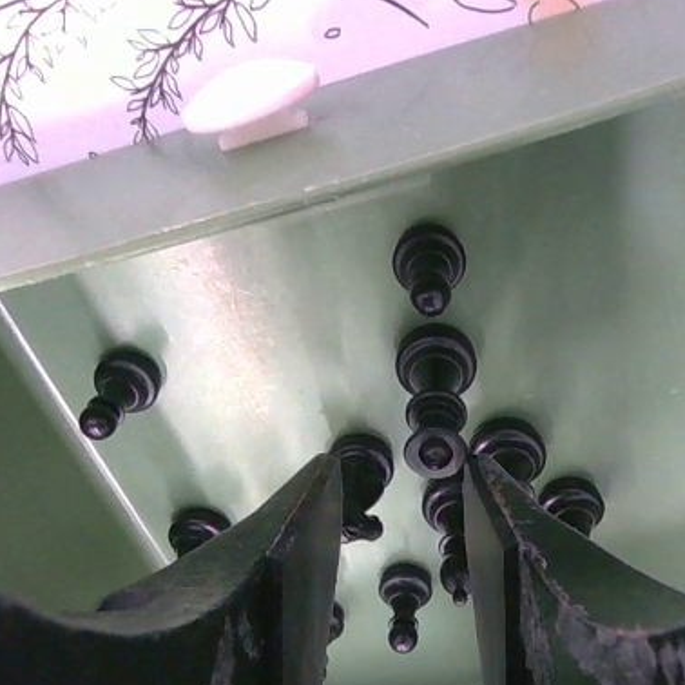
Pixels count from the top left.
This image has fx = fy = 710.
Query: Which is nearer to the camera, would you say: the small white knob seen at (x=243, y=104) or the black pawn seen at (x=127, y=377)?
Result: It looks like the small white knob is nearer.
Query: I'm wondering how far the black pawn seen at (x=127, y=377) is from the small white knob seen at (x=243, y=104). Use centimeters. Round it.
Result: 9 cm or so.
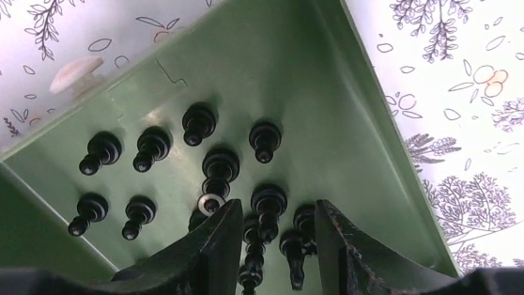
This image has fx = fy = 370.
Query: I'm wondering how far the green tray seen at (x=278, y=55) is from the black pawn seen at (x=104, y=149). Use centimeters. Round it.
Result: 9 cm or so.
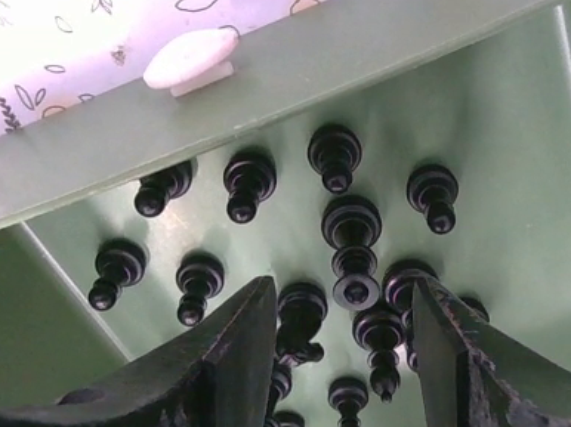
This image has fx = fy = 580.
Query: I'm wondering how far the small white knob seen at (x=188, y=62) is from the black pawn seen at (x=123, y=259). Use centimeters. Round it.
Result: 9 cm or so.
